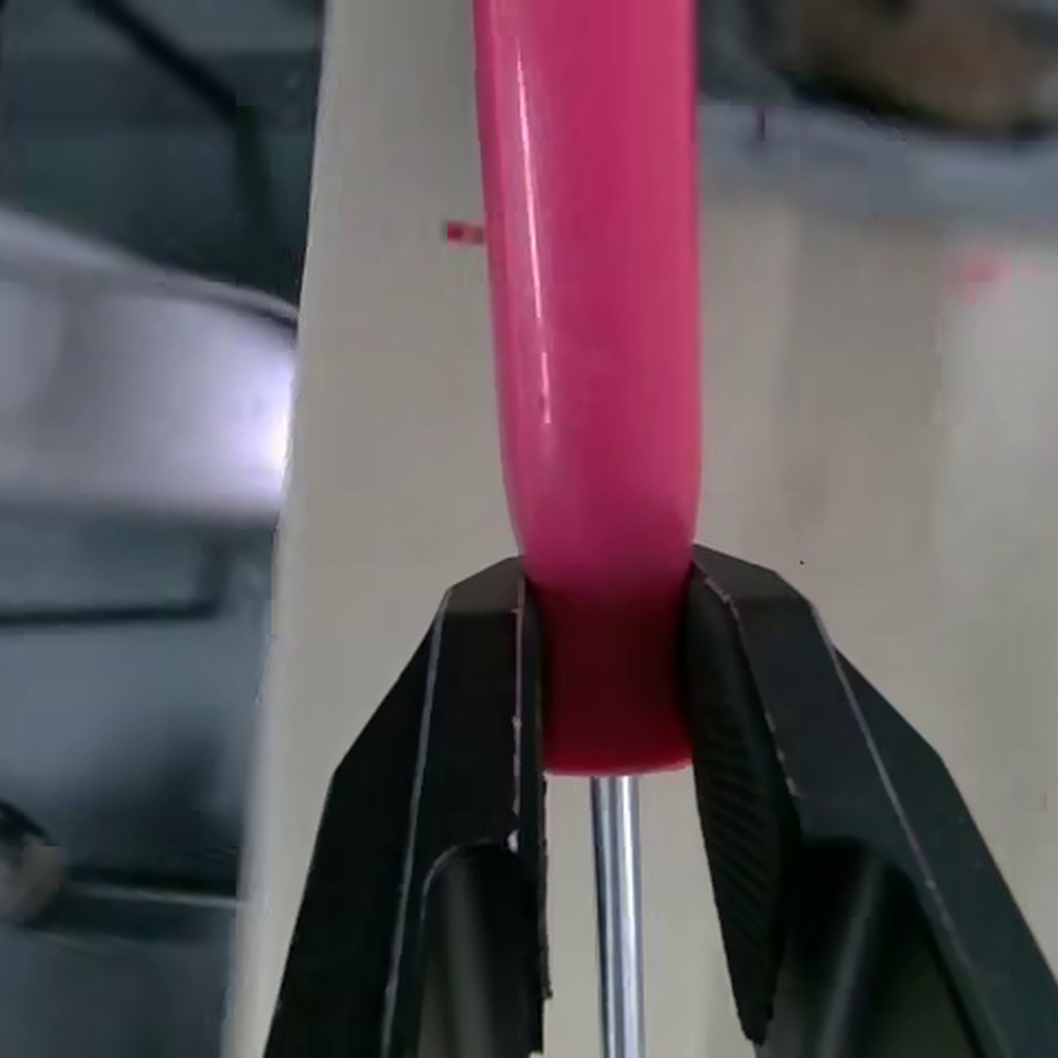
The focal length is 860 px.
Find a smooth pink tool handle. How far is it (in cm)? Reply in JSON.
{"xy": [585, 78], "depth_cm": 7.9}
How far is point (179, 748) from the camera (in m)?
0.83
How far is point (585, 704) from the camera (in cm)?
8.6
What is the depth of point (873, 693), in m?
0.07
